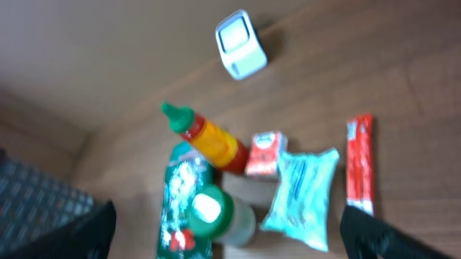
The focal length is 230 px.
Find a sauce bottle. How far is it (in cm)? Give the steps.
Pixel: (223, 150)
Opposite edges: (195, 147), (214, 124)
Size in the image = √((214 - 195)² + (147 - 124)²) = 30 px
Physical size ≈ 4.4 cm
Depth = focal length × physical size / size in the image = 230 × 4.4 / 30 = 33.7 cm
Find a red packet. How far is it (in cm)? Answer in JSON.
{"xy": [361, 188], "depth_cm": 27.5}
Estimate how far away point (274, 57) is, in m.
0.520
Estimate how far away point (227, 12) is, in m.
0.574
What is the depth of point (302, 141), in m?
0.368
